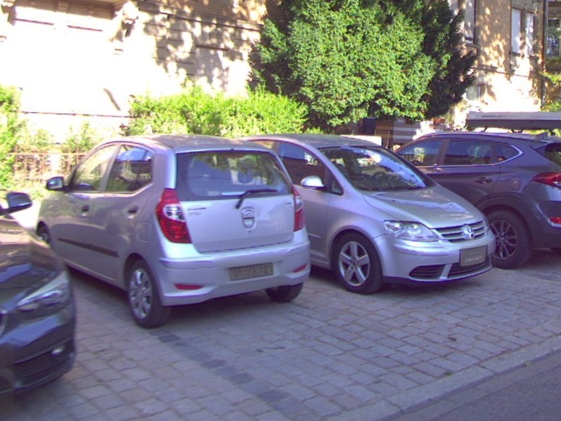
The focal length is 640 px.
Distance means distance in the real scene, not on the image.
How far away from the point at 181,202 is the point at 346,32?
41.7ft

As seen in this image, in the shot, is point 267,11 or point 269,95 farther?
point 267,11

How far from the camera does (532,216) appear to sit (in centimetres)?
750

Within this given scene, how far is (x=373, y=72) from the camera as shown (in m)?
16.2

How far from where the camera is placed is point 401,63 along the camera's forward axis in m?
17.2

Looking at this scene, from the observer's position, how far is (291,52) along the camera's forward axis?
1697 centimetres

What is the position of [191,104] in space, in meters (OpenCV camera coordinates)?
(-1.96, -2.27, 14.37)

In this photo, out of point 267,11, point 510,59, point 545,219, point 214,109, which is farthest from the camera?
point 510,59

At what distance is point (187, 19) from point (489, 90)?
14.7 metres

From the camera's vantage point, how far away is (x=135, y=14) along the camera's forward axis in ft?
55.3

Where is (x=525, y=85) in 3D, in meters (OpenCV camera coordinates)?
(11.37, -5.50, 28.71)

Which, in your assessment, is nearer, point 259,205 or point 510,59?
point 259,205

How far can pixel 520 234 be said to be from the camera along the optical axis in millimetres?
7605

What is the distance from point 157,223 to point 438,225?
274cm

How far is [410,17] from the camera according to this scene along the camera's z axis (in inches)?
671

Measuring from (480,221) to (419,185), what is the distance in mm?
760

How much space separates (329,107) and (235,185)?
1154 cm

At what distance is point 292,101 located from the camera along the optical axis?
18.3 metres

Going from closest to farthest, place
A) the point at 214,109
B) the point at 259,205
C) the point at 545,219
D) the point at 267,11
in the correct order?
the point at 259,205 < the point at 545,219 < the point at 214,109 < the point at 267,11

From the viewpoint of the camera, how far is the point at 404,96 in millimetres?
17767

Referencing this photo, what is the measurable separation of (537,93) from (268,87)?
16.3 m

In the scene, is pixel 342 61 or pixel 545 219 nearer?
pixel 545 219

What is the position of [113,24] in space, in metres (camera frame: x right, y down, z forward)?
(-4.22, -4.54, 16.42)
